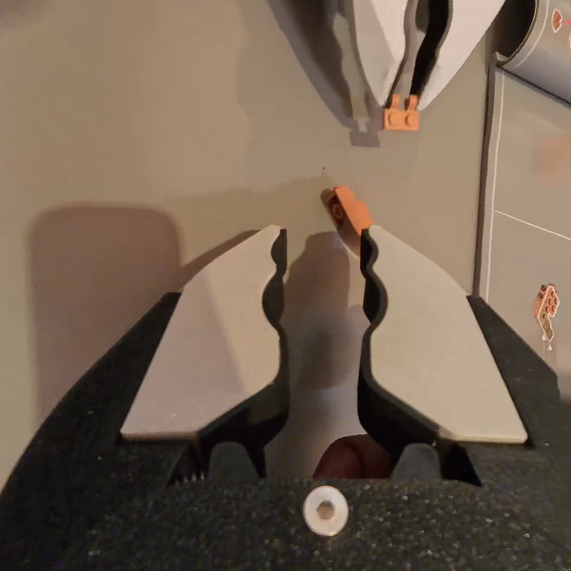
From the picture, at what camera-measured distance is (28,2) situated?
0.14 metres

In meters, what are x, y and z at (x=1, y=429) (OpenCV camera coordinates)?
(-0.087, 0.044, 0.130)

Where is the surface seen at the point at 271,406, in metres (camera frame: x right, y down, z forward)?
(-0.002, 0.023, 0.074)

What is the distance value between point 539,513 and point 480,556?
0.046 ft

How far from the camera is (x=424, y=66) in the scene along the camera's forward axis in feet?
0.44

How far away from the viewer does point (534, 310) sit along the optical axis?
0.19m

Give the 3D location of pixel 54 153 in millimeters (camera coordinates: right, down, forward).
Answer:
(-83, -50, 142)

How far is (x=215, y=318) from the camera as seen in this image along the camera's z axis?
0.09 metres

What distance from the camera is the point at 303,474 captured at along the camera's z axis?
0.498 ft

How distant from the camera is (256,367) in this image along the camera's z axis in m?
0.08

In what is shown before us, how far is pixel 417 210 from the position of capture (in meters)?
0.18

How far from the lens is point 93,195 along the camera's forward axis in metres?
0.14

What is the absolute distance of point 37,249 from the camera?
0.451ft
